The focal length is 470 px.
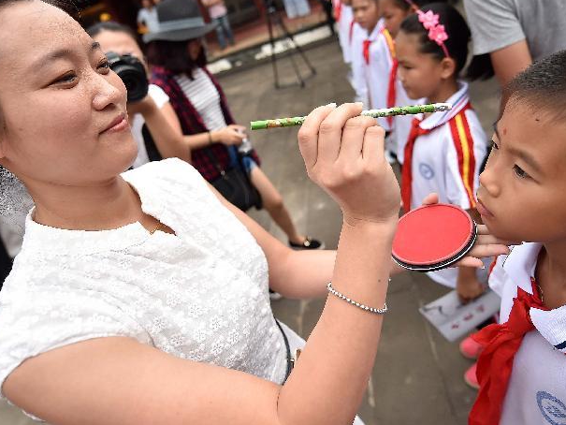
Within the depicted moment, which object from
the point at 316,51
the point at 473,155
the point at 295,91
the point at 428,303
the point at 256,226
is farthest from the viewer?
the point at 316,51

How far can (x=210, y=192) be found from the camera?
1.46 m

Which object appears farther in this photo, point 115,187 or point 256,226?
point 256,226

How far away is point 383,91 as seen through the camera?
3.82 meters

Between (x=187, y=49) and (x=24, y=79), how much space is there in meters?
2.07

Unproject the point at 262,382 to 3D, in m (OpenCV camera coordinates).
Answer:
(-0.04, 0.32, 0.89)

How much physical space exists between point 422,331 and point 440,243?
64.2 inches

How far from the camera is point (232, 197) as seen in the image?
291 cm

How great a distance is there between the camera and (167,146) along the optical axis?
8.47ft

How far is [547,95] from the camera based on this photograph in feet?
3.11

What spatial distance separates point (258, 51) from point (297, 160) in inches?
270

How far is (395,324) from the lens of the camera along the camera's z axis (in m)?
2.81

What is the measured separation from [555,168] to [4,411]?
12.7ft

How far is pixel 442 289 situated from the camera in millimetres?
2893

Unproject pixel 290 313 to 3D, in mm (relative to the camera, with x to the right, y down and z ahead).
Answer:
(59, 690, 3233)

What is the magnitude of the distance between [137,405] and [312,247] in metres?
2.78

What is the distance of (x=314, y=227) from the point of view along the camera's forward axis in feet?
13.1

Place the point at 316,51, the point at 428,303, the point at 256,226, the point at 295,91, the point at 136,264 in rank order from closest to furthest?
the point at 136,264 < the point at 256,226 < the point at 428,303 < the point at 295,91 < the point at 316,51

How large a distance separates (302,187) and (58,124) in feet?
12.3

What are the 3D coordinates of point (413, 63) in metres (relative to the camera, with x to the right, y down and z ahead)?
(0.65, -0.74, 2.24)

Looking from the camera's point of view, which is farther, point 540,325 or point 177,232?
point 177,232

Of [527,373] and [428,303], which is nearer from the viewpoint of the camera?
[527,373]

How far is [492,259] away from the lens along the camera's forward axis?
1599mm
